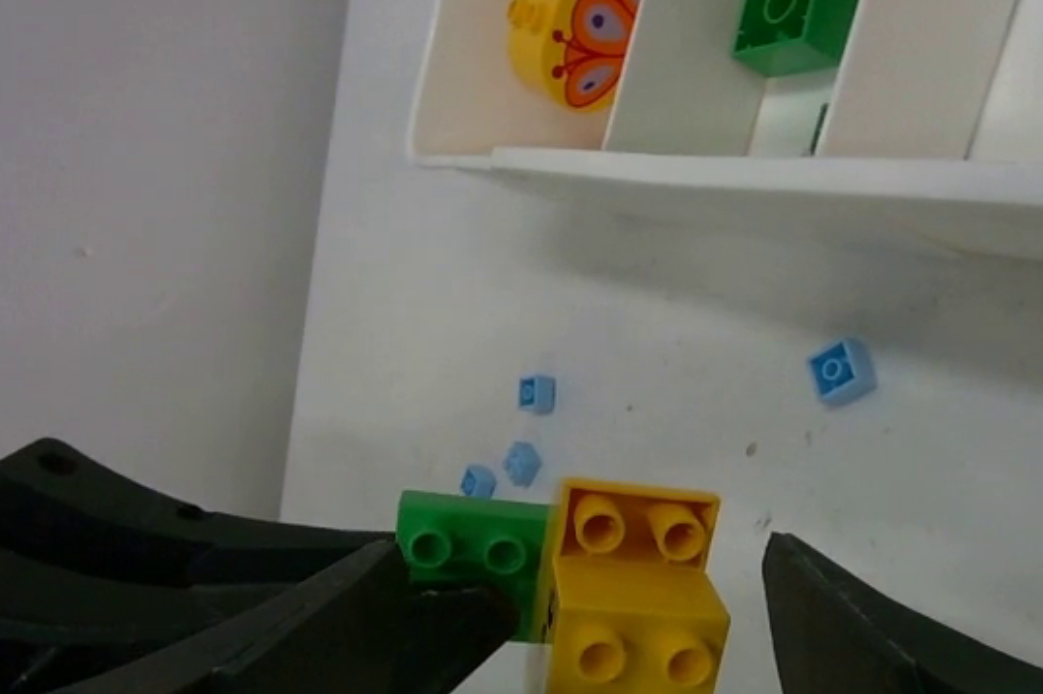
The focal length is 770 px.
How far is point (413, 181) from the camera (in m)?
0.522
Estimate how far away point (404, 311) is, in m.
0.514
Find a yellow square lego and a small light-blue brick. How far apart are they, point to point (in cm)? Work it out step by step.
Yellow square lego: at (634, 632), depth: about 13.5 cm
Small light-blue brick: at (842, 367), depth: about 23.5 cm
Offset in the image plane: about 8.9 cm
Depth offset = 23.5 - 13.5 = 10.0 cm
Straight-line distance = sqrt(offset in the image plane^2 + depth offset^2) = sqrt(8.9^2 + 10.0^2) = 13.4 cm
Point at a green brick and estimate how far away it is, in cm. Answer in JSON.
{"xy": [454, 537], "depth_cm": 16.5}
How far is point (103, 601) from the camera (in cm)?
14.8
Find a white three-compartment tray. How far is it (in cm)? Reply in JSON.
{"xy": [1030, 121], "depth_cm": 20.3}
